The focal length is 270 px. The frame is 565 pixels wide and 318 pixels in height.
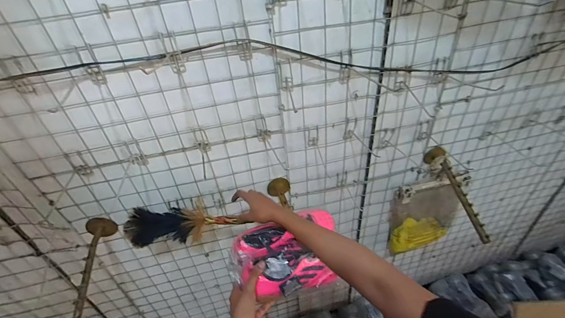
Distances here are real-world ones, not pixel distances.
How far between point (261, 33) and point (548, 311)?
3.149 feet

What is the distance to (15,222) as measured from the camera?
0.677 m

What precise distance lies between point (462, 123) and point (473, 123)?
0.119 feet

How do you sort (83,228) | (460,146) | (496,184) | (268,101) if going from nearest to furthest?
1. (268,101)
2. (83,228)
3. (460,146)
4. (496,184)

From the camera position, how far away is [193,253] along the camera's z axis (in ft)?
2.974

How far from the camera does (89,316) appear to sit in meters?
0.948

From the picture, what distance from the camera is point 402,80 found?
67.9 centimetres

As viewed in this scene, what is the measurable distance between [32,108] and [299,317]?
124.1 centimetres

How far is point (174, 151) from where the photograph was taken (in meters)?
0.669

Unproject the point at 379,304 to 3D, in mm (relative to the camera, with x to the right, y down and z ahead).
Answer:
(139, 209, 393)

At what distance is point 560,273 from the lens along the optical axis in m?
1.235

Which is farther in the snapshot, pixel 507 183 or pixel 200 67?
pixel 507 183

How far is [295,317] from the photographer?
1.267 metres

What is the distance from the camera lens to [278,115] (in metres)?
0.672

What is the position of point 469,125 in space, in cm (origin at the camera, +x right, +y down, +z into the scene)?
(56.4, -10.0, 82.6)

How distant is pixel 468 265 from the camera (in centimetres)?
134.2

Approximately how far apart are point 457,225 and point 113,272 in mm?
1328

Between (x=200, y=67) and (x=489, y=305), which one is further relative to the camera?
(x=489, y=305)

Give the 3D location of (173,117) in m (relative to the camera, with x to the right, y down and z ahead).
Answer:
(-0.248, -0.094, 0.621)

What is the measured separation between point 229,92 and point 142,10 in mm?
217

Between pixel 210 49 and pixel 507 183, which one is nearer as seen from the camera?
pixel 210 49

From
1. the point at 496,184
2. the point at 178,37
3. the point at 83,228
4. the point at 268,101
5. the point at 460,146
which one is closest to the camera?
the point at 178,37

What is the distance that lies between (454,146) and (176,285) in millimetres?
1050
